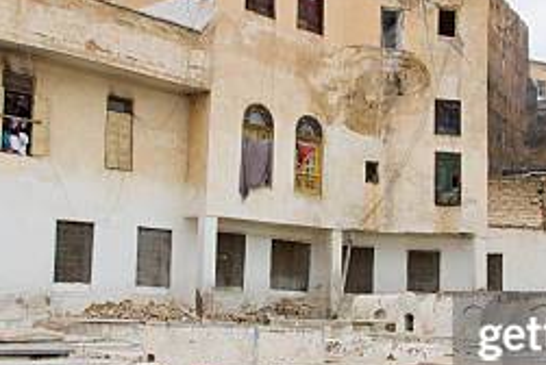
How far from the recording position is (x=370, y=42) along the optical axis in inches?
944

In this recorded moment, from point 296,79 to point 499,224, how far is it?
854 cm

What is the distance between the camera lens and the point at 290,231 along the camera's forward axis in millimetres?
23150

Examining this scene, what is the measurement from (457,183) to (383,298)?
5.50 meters

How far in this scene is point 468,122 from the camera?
24.8 meters

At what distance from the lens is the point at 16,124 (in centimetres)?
1825

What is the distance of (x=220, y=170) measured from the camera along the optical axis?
20.4m

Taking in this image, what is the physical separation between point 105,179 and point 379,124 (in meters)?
8.31

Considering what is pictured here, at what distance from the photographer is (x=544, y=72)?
53739mm

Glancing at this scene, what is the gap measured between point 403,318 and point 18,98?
31.6 feet

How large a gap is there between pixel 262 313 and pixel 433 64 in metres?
8.88

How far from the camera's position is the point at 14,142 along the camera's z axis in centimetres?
1817

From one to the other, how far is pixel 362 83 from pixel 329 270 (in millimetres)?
5190

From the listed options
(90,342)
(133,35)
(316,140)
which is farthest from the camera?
(316,140)

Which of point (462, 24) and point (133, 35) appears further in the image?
point (462, 24)

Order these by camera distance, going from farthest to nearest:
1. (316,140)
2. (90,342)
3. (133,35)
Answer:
(316,140) > (133,35) > (90,342)

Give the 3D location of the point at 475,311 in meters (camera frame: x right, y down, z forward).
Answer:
(4.28, 2.73, 18.06)

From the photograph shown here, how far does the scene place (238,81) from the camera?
21.0 metres

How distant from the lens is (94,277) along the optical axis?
1907 cm

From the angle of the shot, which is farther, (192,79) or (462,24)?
(462,24)

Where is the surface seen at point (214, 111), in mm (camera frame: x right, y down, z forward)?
(-1340, -1636, 20435)

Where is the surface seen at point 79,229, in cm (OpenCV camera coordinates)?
(-412, 101, 1895)

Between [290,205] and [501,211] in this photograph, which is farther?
[501,211]
